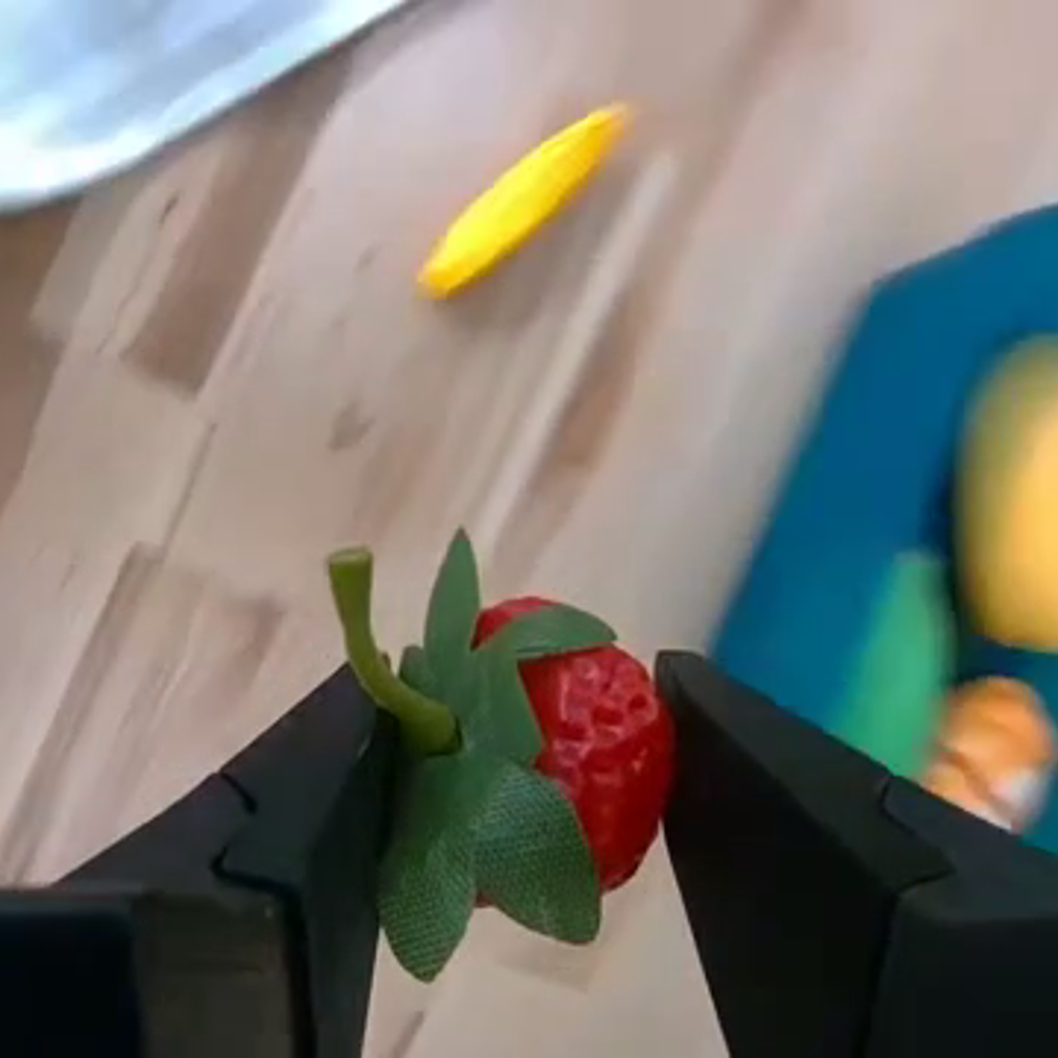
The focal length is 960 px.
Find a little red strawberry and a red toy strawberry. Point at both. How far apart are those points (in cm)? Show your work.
Little red strawberry: pixel (606, 724), depth ≈ 8.9 cm
Red toy strawberry: pixel (527, 709), depth ≈ 8.9 cm
Difference in the image plane ≈ 0.8 cm
Depth difference = 8.9 - 8.9 = 0.0 cm
Distance = sqrt(difference in the image plane^2 + depth difference^2) = sqrt(0.8^2 + 0.0^2) = 0.8 cm
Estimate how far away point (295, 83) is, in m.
0.235
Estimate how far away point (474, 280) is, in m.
0.246
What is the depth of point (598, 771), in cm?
8.7
